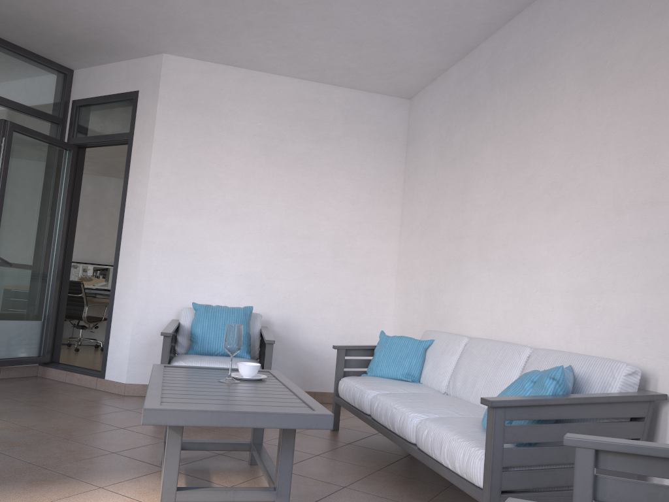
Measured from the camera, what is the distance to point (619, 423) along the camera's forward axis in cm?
230

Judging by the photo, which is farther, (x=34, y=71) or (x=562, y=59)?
(x=34, y=71)

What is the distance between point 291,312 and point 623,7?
339cm

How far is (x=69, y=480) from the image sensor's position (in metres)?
2.63

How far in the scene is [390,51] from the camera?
4570mm

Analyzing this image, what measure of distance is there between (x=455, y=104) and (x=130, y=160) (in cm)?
278

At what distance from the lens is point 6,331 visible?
191 inches

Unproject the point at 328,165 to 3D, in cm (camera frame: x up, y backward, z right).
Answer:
(79, -532, -5)

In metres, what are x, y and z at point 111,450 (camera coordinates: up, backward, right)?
(-1.09, -3.15, -1.21)

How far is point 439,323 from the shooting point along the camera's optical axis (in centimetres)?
448

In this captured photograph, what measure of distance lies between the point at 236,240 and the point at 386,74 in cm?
194

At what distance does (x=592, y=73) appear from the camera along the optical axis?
306cm

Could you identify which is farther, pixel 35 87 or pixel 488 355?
pixel 35 87

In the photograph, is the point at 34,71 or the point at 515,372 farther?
the point at 34,71

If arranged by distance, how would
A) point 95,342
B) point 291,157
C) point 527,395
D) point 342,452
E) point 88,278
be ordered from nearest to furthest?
point 527,395 < point 342,452 < point 291,157 < point 95,342 < point 88,278

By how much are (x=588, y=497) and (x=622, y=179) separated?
5.69ft

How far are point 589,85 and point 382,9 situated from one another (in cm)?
154

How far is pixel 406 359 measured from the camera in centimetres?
397

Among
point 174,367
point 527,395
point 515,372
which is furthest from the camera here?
point 174,367

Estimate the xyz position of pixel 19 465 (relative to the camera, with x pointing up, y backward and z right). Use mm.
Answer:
(-1028, -2774, -1506)

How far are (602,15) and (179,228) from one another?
11.4 ft

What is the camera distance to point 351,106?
5.41m

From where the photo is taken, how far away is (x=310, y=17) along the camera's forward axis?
13.5 ft
